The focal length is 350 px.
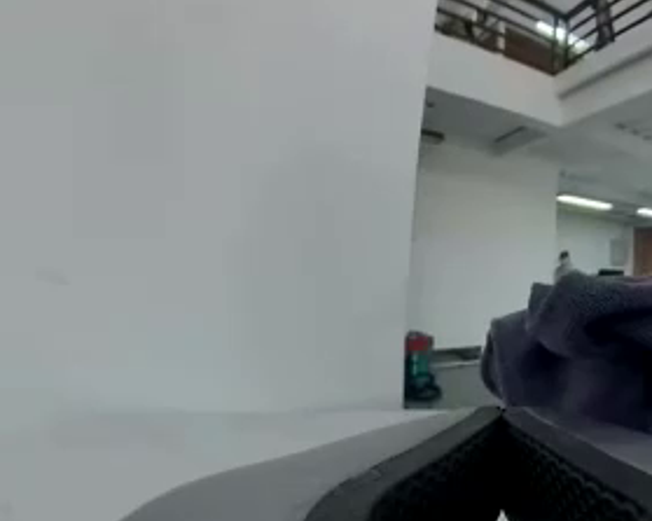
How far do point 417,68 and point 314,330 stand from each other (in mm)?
680

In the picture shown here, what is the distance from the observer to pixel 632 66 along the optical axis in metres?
1.62

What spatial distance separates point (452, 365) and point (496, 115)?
247.1 cm

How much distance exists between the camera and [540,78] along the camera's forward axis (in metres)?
2.41

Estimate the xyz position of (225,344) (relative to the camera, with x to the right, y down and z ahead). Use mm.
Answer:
(-217, 175, 805)

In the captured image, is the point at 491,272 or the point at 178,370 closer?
the point at 178,370

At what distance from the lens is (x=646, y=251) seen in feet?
13.94

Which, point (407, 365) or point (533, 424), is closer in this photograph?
point (533, 424)

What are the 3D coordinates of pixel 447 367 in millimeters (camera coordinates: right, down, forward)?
(1118, 1081, 3299)

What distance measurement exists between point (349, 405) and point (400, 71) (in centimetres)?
81.6

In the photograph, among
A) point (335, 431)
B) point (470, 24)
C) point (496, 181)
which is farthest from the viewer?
point (496, 181)

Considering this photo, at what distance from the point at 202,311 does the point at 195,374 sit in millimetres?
134

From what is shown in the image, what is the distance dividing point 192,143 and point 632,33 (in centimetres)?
274.7

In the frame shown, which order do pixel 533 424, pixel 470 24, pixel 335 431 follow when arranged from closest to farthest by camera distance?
pixel 533 424
pixel 335 431
pixel 470 24

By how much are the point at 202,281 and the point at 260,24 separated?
0.58 meters

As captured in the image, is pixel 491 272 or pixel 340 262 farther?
pixel 491 272

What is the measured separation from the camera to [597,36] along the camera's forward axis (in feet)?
7.02

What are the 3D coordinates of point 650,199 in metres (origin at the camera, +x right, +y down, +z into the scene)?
(4.829, -0.926, 3.785)

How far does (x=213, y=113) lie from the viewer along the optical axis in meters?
0.79

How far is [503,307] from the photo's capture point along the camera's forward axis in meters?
3.76

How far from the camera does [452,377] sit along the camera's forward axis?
3.05 m

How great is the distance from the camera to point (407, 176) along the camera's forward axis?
828mm

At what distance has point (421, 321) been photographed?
12.188 ft
